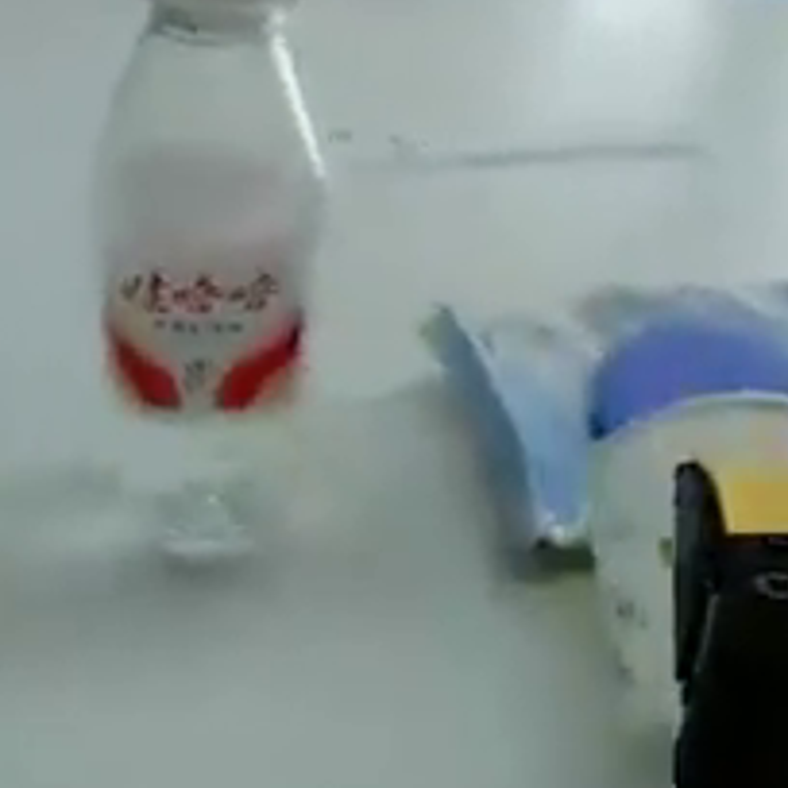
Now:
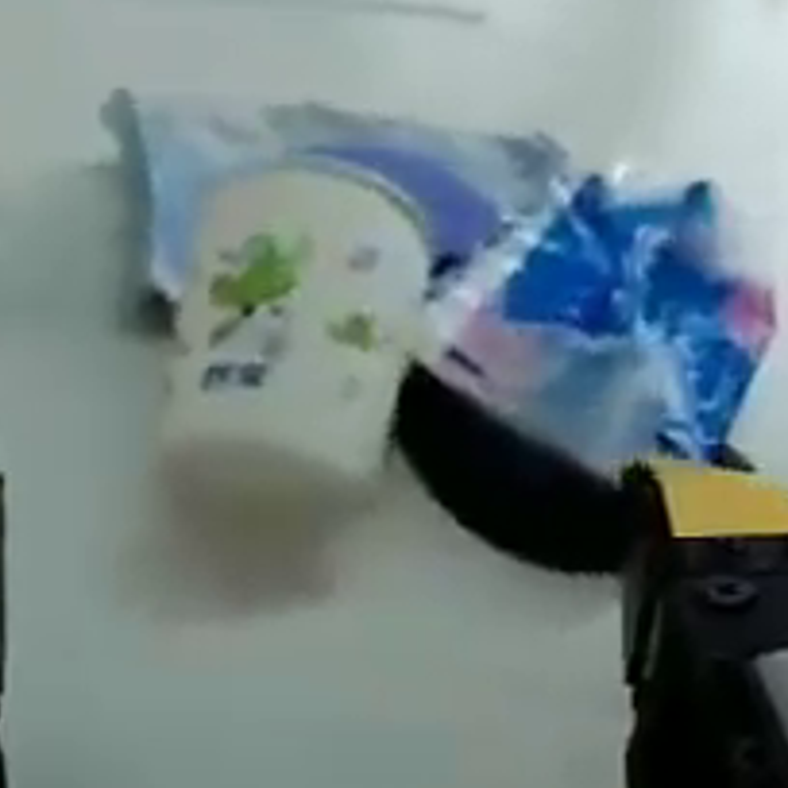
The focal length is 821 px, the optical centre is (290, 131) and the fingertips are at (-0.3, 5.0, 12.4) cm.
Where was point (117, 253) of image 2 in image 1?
[482, 495]
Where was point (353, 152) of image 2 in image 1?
[673, 340]
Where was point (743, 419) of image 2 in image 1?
out of view
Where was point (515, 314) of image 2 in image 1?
out of view
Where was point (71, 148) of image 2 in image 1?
[381, 373]
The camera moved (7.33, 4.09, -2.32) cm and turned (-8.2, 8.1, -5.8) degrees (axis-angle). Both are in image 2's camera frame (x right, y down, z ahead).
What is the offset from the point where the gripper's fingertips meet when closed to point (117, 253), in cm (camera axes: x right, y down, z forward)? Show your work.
In image 1: (482, 495)
Lens distortion: large, but it mostly cancels out here
Without the rotation = (482, 495) rotated by (8.2, -8.1, 5.8) degrees = (327, 367)
Disparity in x = 327 - 117 = 210 px
Pixels from centre = 327 - 290 = 37 px
Depth = (focal length * move right - pixels from centre * move ahead) / disparity = (821 * 7.33 - 37 * (-2.32)) / 210 = (6017.93 - (-85.84)) / 210 = 6103.77 / 210 = 29.1 cm
Right of the camera: about -6.3 cm
Down from the camera: about 4.4 cm
From the fingertips = (right, down, depth) - fingertips = (-6.3, 4.4, 29.1) - (-0.3, 5.0, 12.4) = (-6.0, -0.6, 16.7) cm
Between the fingers? no
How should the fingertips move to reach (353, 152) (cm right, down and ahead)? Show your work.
In image 1: (673, 340)
Lens distortion: too large to triangulate
Estimated depth: about 35.4 cm
Right of the camera = (x - centre x) * depth / focal length = (353 - 290) * 35.4 / 821 = 2.7 cm
Down from the camera = (y - centre y) * depth / focal length = (152 - 131) * 35.4 / 821 = 0.9 cm
From the fingertips = (right, down, depth) - fingertips = (2.7, 0.9, 35.4) - (-0.3, 5.0, 12.4) = (3.0, -4.1, 23.0) cm
Between the fingers? no
